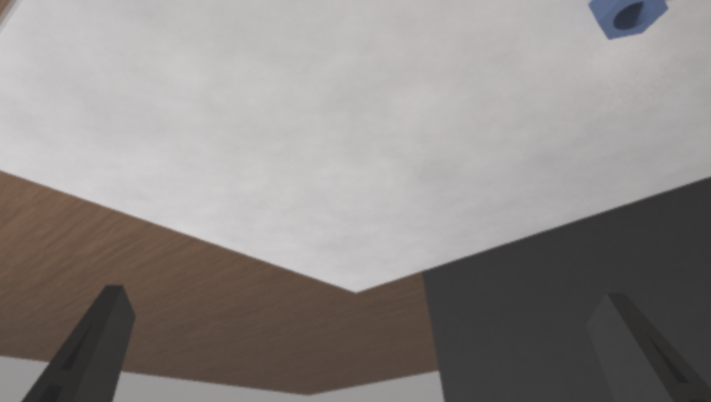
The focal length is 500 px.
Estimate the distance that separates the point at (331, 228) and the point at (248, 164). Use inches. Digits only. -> 6.1
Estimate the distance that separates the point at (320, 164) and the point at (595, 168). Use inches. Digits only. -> 10.0
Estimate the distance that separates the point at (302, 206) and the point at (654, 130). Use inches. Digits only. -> 12.2
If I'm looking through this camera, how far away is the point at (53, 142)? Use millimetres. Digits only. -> 366
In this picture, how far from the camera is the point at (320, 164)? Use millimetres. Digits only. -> 430
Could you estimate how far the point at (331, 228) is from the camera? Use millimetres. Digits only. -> 545
